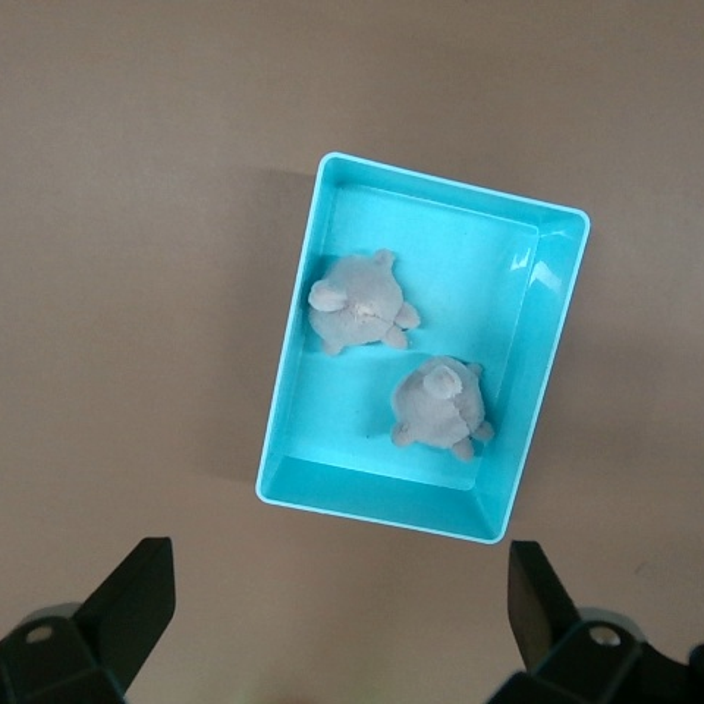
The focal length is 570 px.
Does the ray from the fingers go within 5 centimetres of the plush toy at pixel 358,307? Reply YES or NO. NO
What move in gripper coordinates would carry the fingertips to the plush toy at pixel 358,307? left: 0.8 centimetres; up: 7.7 centimetres; forward: 37.4 centimetres
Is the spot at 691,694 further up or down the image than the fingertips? down
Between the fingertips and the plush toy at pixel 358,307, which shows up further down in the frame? the fingertips
